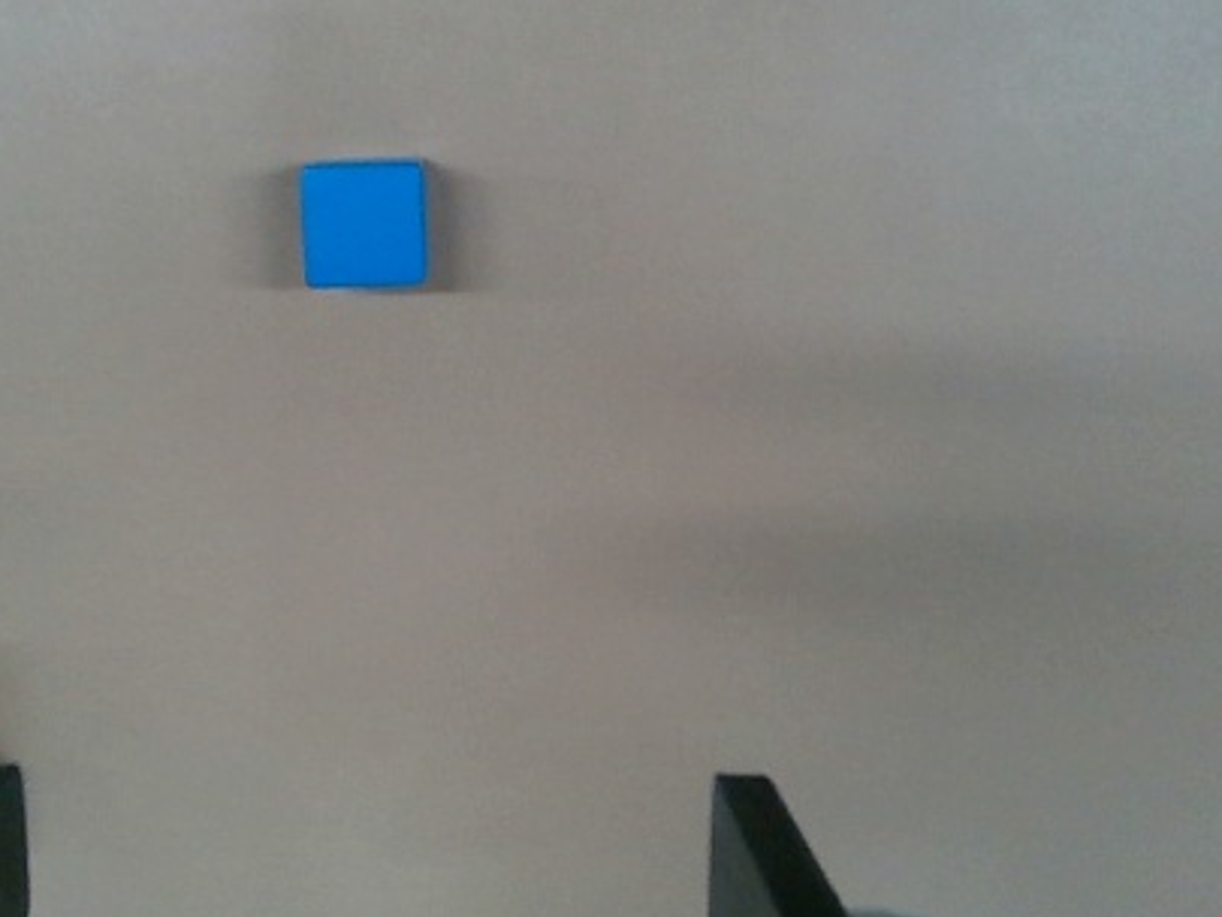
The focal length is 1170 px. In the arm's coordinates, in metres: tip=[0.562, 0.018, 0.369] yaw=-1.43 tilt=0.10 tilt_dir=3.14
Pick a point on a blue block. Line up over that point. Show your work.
Blue block: at (366, 209)
Going straight down, the gripper lands at: (436, 333)
Error right in the picture ~ -0.026 m
Error up in the picture ~ 0.060 m
Picture right, in the arm's axes = (cos(yaw), sin(yaw)) = (cos(-1.43), sin(-1.43)) = (0.140, -0.990)
Picture up, in the arm's axes = (-sin(yaw), cos(yaw)) = (0.990, 0.140)
Move = error right * picture right + error up * picture up = -0.026 * (0.140, -0.990) + 0.060 * (0.990, 0.140) = (0.056, 0.034) m
New position = tip + move = (0.562, 0.018) + (0.056, 0.034) = (0.618, 0.052) m
Length of the move = sqrt(0.056**2 + 0.034**2) = 0.066 m
Already lined up (within 0.02 m)? 0.066 >= 0.02, so no
